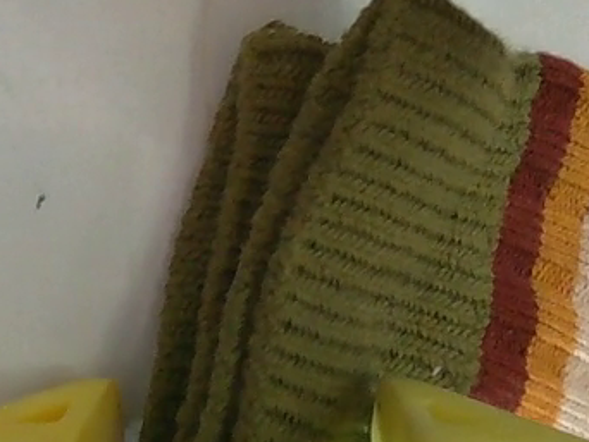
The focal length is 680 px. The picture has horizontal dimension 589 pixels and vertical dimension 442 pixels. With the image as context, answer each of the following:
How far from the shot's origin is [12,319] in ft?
0.306

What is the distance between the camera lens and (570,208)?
11.9cm

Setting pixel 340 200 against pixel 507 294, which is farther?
pixel 507 294

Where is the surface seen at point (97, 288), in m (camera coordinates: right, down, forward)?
(-0.029, 0.010, 0.097)

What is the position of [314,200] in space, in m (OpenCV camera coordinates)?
(0.003, -0.003, 0.091)

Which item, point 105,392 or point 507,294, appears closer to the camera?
point 105,392

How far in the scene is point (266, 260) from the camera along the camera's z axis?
0.301ft

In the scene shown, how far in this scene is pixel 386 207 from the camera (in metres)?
0.096

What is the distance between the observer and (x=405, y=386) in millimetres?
90

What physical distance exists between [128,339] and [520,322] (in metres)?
0.062

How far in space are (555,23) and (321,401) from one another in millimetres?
82

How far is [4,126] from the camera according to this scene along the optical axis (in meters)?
0.092

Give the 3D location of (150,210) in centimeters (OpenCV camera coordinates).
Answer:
(-2.1, -0.2, 10.0)

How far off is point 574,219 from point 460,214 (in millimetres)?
27

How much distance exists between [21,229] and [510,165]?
7.6 cm

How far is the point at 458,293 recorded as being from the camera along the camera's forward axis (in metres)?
0.104

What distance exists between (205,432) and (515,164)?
0.065 metres

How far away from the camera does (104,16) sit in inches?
3.81

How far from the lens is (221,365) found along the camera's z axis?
9.0cm
